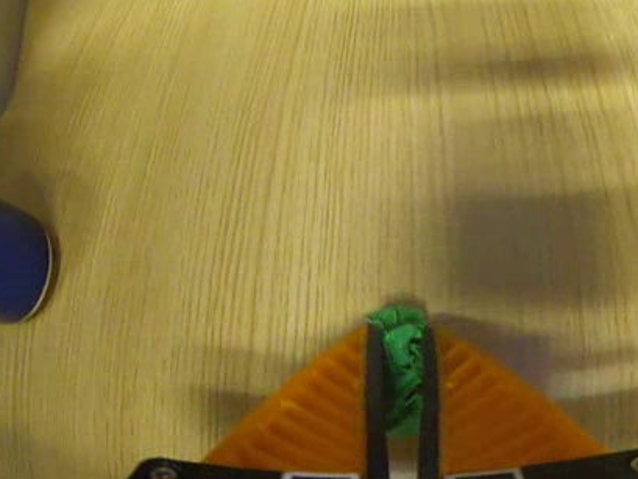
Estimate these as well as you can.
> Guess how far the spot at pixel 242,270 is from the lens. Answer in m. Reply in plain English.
Along the camera's viewing axis, the spot at pixel 242,270 is 0.187 m out.
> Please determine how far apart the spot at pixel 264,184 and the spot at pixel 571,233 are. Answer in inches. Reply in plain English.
Measured point to point, the spot at pixel 264,184 and the spot at pixel 571,233 are 4.6 in apart.
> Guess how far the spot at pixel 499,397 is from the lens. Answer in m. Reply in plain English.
The camera sees the spot at pixel 499,397 at a depth of 0.114 m.
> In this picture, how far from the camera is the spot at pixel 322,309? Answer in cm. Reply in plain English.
The spot at pixel 322,309 sits 17.3 cm from the camera.
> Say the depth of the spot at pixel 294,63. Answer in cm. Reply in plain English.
The spot at pixel 294,63 is at a depth of 21.1 cm.
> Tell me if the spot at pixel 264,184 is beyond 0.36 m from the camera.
No.
